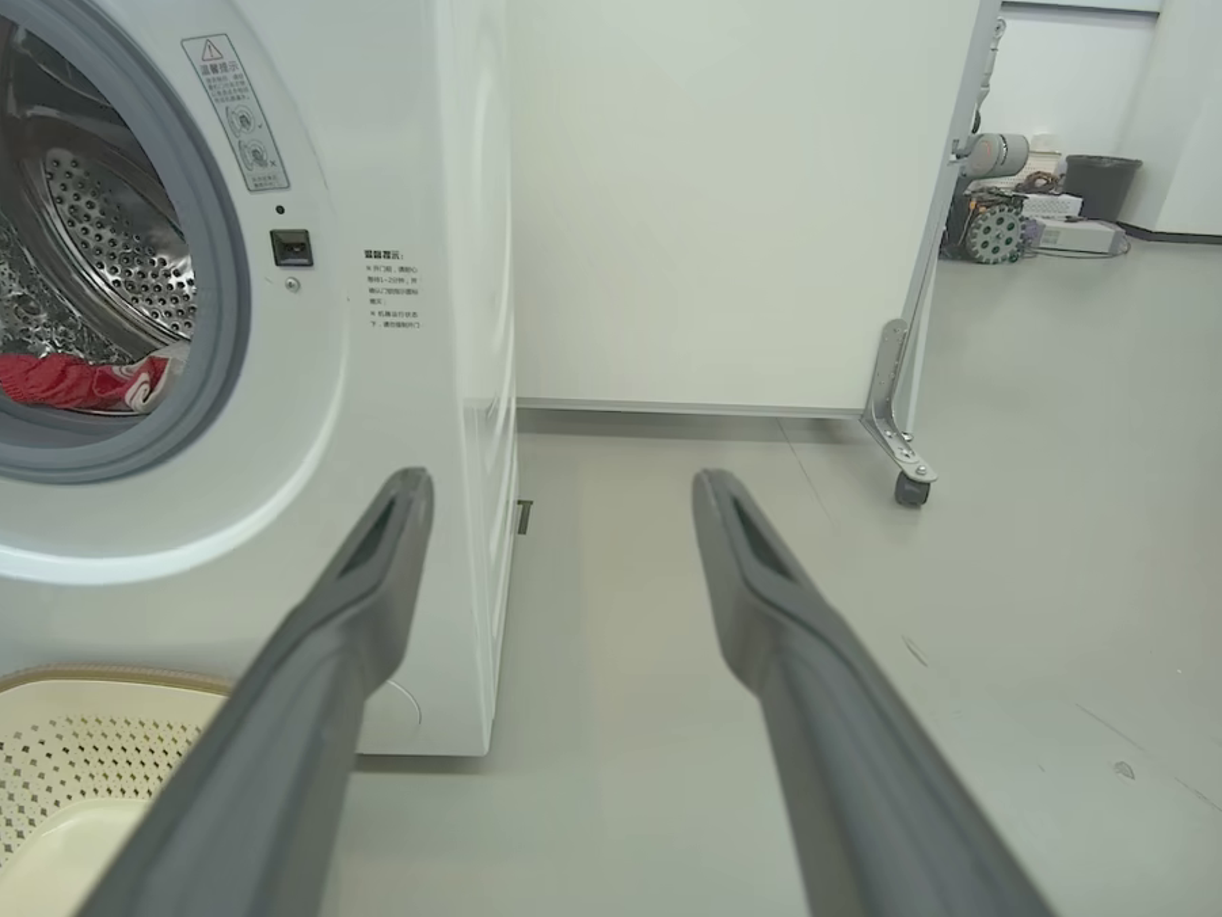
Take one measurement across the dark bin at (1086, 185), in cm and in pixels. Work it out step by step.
Actual size ~ 29.7 cm
Opposite edges: (1062, 182), (1128, 191)
Size in pixels = sqrt((1128 - 1062)**2 + (191 - 182)**2) = 67 px
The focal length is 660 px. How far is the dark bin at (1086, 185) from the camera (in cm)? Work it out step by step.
Distance from the camera = focal length * actual size / size in pixels = 660 * 29.7 / 67 = 292.6 cm
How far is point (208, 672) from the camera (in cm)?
51.7
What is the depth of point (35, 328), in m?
0.670
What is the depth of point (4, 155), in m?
0.666
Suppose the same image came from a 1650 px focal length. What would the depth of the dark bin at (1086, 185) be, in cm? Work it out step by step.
Distance from the camera = focal length * actual size / size in pixels = 1650 * 29.7 / 67 = 731.4 cm
